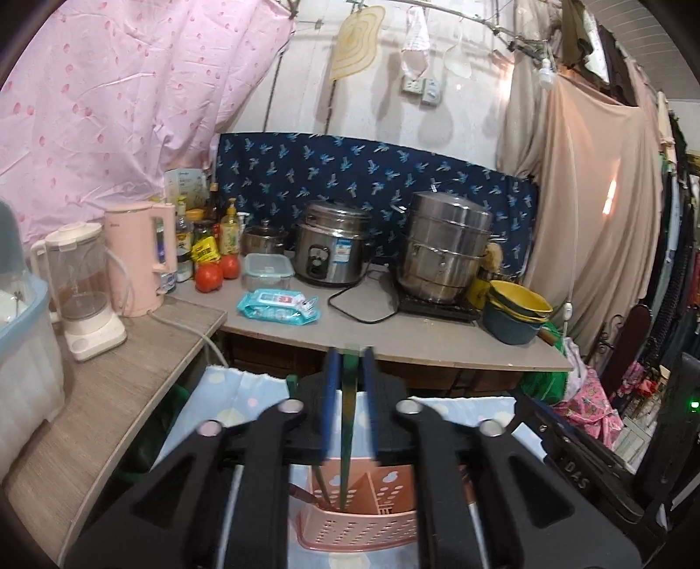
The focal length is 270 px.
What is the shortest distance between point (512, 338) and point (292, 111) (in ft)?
4.064

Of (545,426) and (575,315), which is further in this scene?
(575,315)

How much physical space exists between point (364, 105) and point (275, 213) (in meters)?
0.622

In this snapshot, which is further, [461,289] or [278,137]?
[278,137]

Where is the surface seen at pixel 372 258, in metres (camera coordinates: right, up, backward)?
(0.094, 0.112, -1.178)

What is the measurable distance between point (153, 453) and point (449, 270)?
827 mm

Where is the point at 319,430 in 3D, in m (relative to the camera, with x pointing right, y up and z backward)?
(-0.009, -0.044, -0.072)

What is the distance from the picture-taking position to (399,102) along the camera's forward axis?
985 mm

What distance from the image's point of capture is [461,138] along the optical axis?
3.389ft

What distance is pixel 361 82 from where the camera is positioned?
0.952 meters

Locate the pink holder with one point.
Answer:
[359,521]

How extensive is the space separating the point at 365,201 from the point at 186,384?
0.898 metres

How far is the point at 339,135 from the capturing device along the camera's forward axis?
3.428 ft

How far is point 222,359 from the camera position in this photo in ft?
1.569

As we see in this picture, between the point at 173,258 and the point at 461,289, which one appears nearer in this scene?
the point at 173,258

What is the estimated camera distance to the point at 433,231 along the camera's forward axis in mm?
737

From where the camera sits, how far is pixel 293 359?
716 millimetres

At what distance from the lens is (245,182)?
104.3 centimetres
